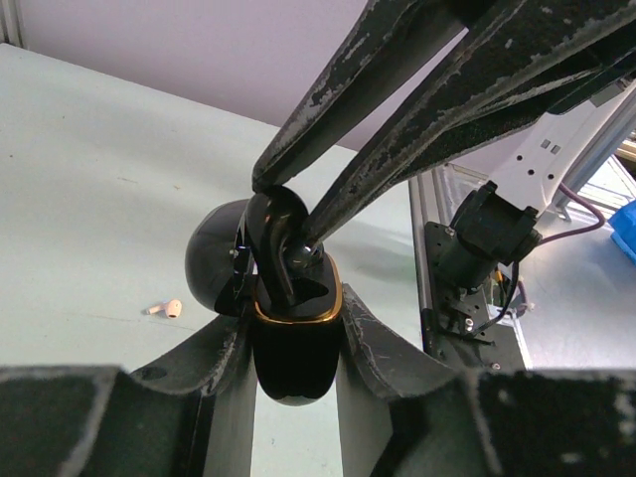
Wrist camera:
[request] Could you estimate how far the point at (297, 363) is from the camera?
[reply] The point at (297, 363) sits about 10.1 cm away.
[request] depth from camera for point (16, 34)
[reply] Close to 71.0 cm.
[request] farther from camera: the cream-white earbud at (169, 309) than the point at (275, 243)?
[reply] Yes.
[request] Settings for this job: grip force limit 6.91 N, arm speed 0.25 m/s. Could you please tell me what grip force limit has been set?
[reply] 6.91 N
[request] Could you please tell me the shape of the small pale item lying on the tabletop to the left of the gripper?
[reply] It has a rounded head with a short, narrow stem.
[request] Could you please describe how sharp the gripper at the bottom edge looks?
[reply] Somewhat soft and blurry
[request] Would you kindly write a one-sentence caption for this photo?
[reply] A wrist camera looks past dark gripper parts toward a pale tabletop, with a second piece of robotic equipment off to the right.
